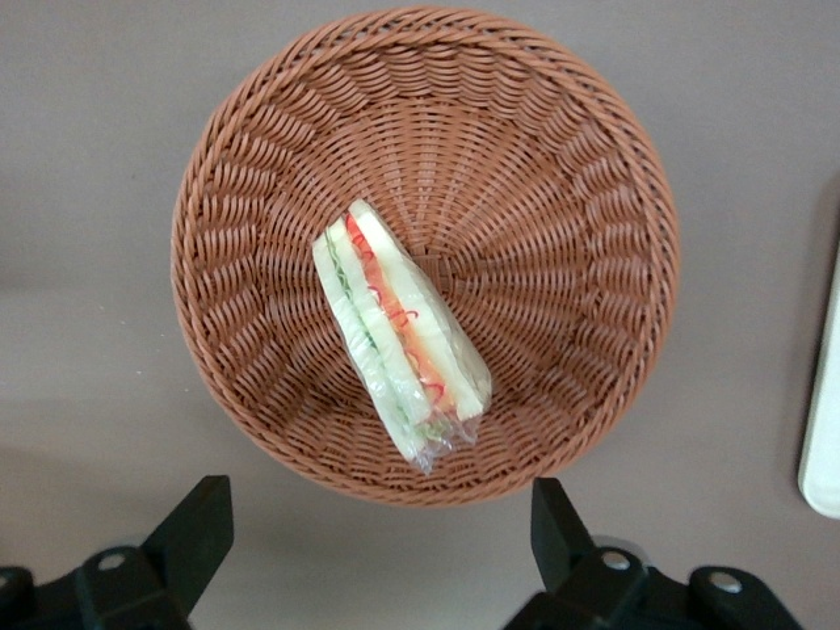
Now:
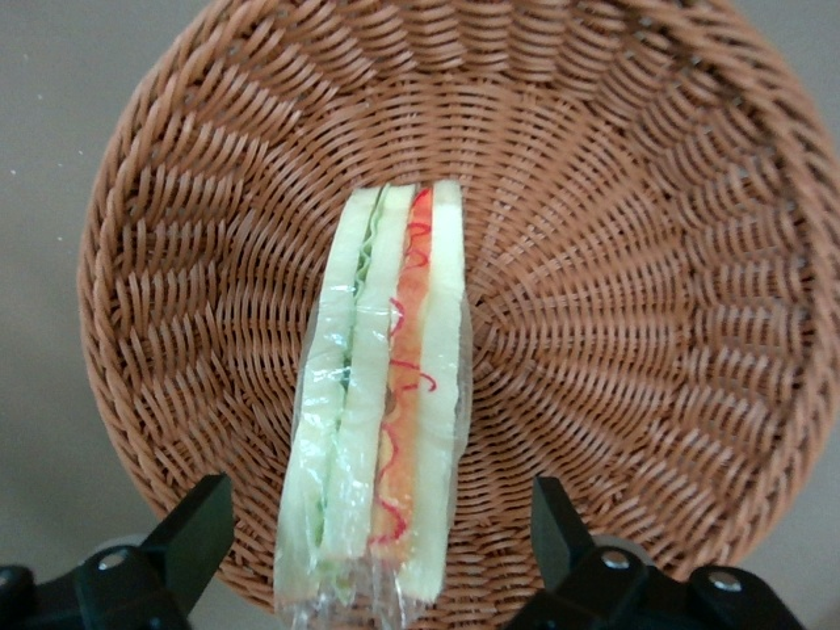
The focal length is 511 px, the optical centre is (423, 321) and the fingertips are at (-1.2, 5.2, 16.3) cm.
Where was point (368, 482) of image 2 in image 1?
[413, 380]
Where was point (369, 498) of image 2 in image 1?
[419, 387]
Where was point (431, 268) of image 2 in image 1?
[376, 255]
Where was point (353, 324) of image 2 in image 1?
[358, 314]
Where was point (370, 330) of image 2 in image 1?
[368, 310]
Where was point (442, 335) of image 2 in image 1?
[404, 284]
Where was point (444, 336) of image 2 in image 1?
[405, 285]
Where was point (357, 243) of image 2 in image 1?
[333, 272]
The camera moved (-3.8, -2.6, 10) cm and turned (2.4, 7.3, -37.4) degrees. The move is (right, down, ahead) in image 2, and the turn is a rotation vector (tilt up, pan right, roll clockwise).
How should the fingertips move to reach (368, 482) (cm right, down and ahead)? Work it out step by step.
Match in image 1: (413, 380)
Lens distortion: small
With the camera's turn undone = (413, 380) rotated by (-2.4, -7.3, 37.4) degrees = (310, 362)
Shift in y = 362 - 482 = -120 px
Pixels from centre = 362 - 321 = 41 px
Depth = (focal length * move down - pixels from centre * move ahead) / shift = (511 * (-2.6) - 41 * 10) / (-120) = (-1328.6 - 410) / (-120) = -1738.6 / (-120) = 14.5 cm
Right of the camera = (x - centre x) * depth / focal length = (368 - 423) * 14.5 / 511 = -1.6 cm
Down from the camera = (y - centre y) * depth / focal length = (482 - 321) * 14.5 / 511 = 4.6 cm
Offset = (right, down, depth) - fingertips = (-1.6, 4.6, 14.5) - (-1.2, 5.2, 16.3) = (-0.4, -0.6, -1.8) cm
Would the fingertips close on that exact spot? yes
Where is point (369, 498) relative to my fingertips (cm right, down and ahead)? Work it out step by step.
Match in image 1: (419, 387)
Lens distortion: small
With the camera's turn undone = (419, 387) rotated by (-2.4, -7.3, 37.4) degrees = (311, 371)
Shift in y = 371 - 498 = -127 px
Pixels from centre = 371 - 321 = 50 px
Depth = (focal length * move down - pixels from centre * move ahead) / shift = (511 * (-2.6) - 50 * 10) / (-127) = (-1328.6 - 500) / (-127) = -1828.6 / (-127) = 14.4 cm
Right of the camera = (x - centre x) * depth / focal length = (369 - 423) * 14.4 / 511 = -1.5 cm
Down from the camera = (y - centre y) * depth / focal length = (498 - 321) * 14.4 / 511 = 5.0 cm
Offset = (right, down, depth) - fingertips = (-1.5, 5.0, 14.4) - (-1.2, 5.2, 16.3) = (-0.3, -0.2, -1.9) cm
Would the fingertips close on that exact spot? yes
